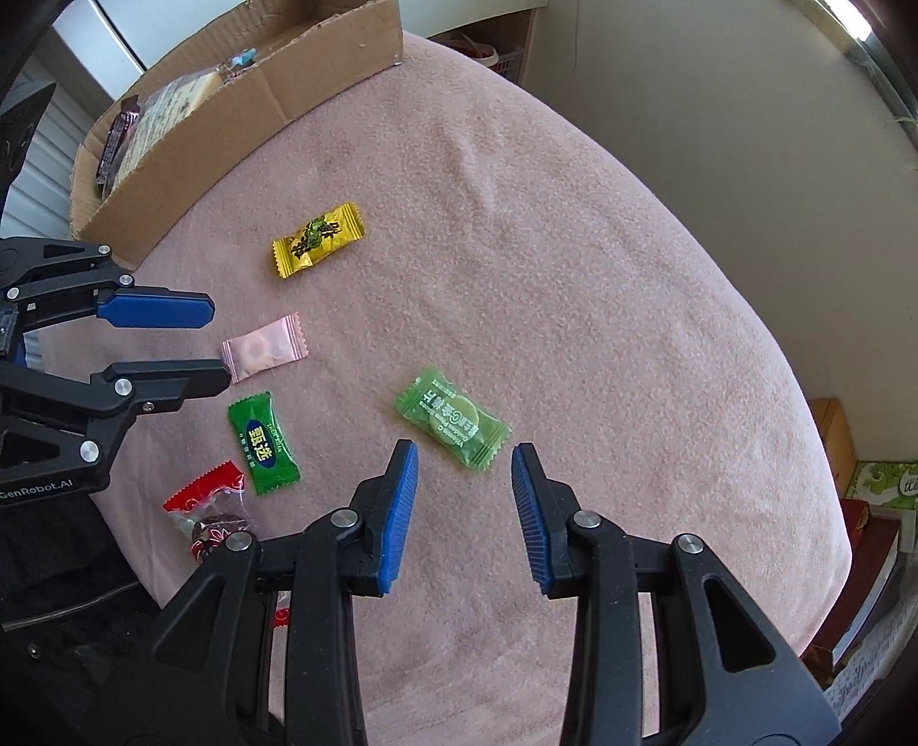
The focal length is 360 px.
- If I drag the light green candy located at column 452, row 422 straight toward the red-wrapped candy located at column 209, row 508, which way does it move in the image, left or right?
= left
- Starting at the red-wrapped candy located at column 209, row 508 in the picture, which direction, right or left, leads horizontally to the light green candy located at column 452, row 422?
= right
